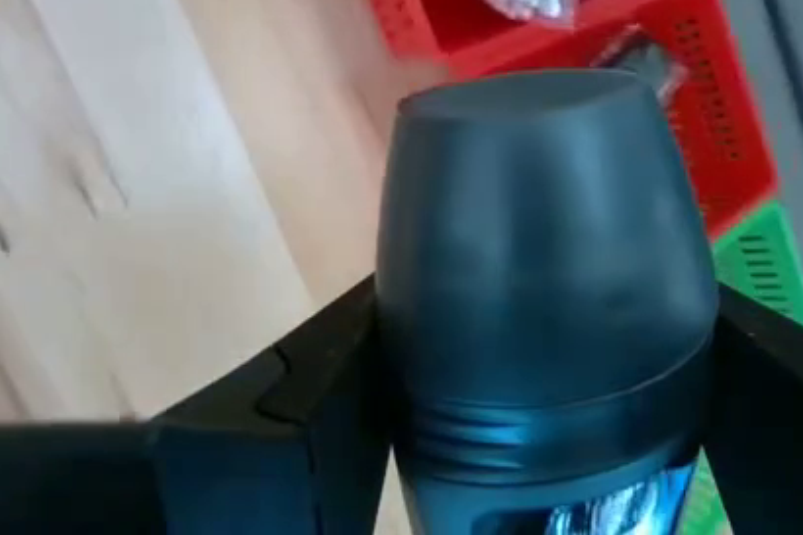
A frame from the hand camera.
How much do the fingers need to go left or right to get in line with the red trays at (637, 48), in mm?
65mm to the right
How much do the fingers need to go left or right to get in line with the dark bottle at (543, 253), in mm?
3mm to the left
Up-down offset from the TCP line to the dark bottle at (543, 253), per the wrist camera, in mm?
23mm up
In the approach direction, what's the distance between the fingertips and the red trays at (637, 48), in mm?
220mm
